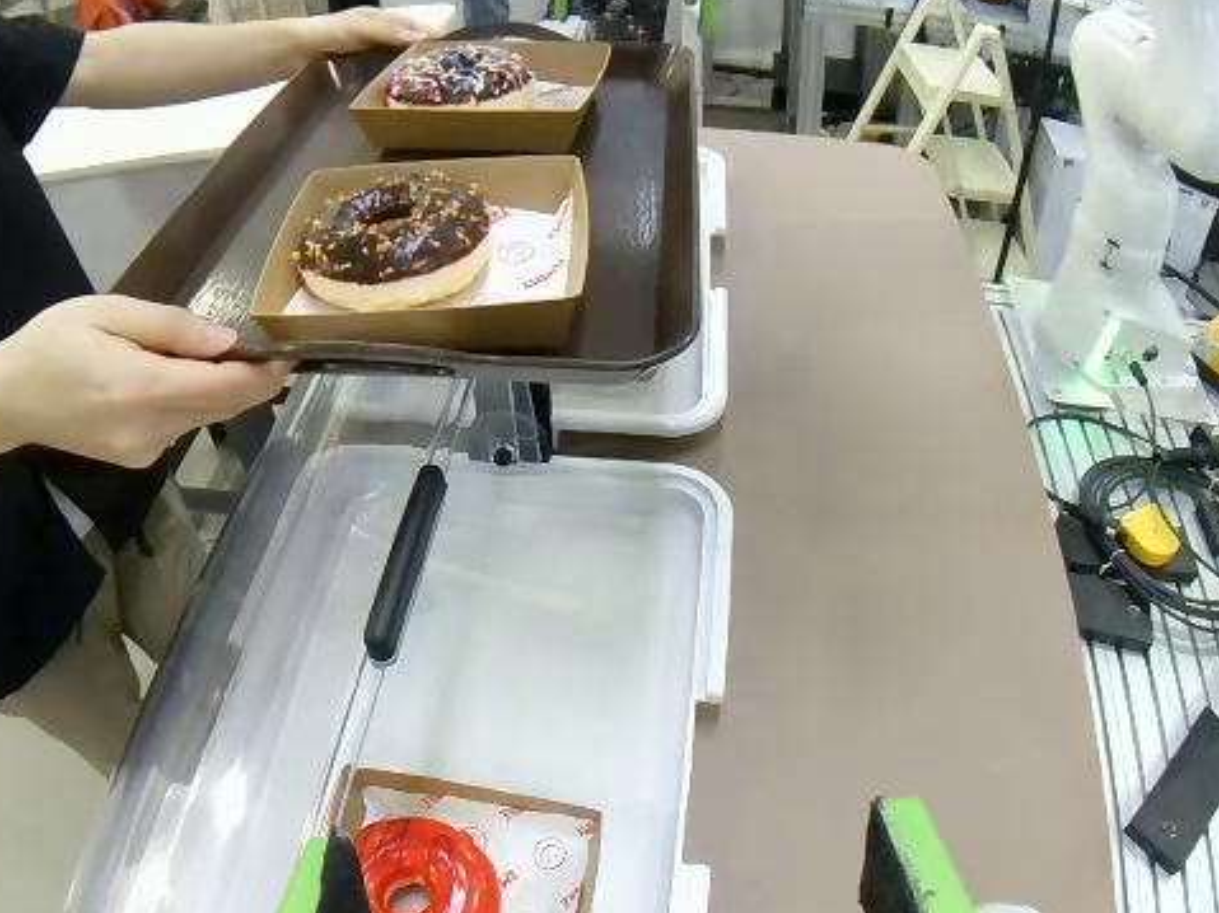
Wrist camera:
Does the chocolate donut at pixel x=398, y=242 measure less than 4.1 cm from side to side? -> No.
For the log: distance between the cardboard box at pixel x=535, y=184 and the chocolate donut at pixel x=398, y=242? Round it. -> Approximately 10 cm.
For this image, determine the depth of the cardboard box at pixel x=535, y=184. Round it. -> Approximately 47 cm.
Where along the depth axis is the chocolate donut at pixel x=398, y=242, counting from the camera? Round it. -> Approximately 42 cm.
